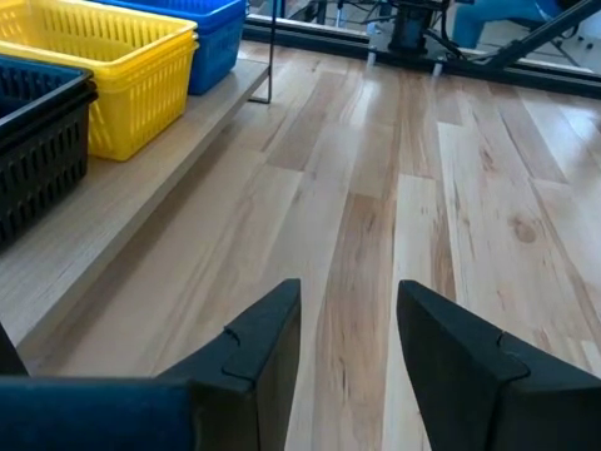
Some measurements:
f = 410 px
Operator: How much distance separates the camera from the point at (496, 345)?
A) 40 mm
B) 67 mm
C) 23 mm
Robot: B) 67 mm
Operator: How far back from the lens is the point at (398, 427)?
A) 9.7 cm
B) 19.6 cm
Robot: B) 19.6 cm
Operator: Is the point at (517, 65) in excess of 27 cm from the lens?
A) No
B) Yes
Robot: B) Yes
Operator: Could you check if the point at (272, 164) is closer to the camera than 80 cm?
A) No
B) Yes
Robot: B) Yes
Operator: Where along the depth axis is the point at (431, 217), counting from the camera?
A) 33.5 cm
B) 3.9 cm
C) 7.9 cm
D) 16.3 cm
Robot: A) 33.5 cm
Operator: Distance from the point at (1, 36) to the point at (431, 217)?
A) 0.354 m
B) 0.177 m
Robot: A) 0.354 m
